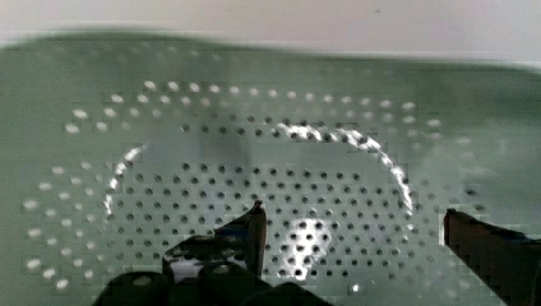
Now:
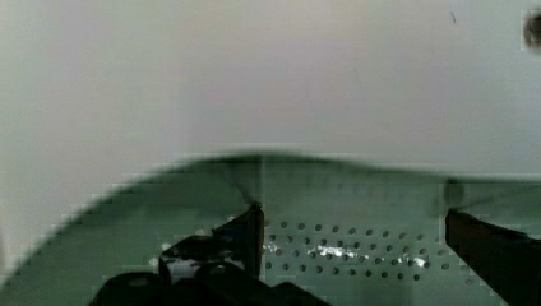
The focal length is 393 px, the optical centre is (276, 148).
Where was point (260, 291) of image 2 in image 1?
on the gripper
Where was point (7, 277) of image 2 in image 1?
out of view
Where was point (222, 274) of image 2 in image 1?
on the gripper
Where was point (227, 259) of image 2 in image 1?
on the gripper
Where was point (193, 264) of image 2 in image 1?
on the gripper
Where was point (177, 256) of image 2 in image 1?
on the gripper
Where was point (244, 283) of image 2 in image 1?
on the gripper
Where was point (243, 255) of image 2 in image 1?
on the gripper
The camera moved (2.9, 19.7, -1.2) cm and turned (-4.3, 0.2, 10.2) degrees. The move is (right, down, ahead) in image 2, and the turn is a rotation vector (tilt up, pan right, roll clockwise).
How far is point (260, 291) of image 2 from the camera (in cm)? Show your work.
In image 1: it moves with the camera, so can't triangulate
Depth by eye ~ 8.8 cm
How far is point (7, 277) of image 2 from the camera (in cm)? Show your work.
In image 1: out of view, so can't triangulate
Depth by eye ~ 20.5 cm
